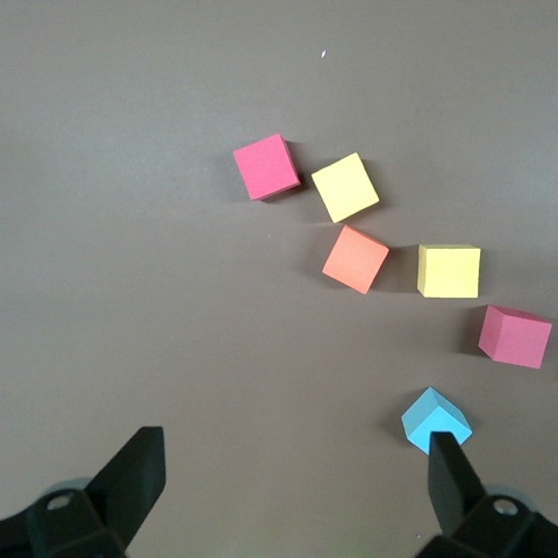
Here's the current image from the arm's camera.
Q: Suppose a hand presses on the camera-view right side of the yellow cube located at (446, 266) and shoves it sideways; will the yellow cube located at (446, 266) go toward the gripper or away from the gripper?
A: toward the gripper
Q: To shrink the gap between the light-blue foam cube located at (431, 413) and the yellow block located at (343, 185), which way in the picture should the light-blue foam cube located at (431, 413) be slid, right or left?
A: left
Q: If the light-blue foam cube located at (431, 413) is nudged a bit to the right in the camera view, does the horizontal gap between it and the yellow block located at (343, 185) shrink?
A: no
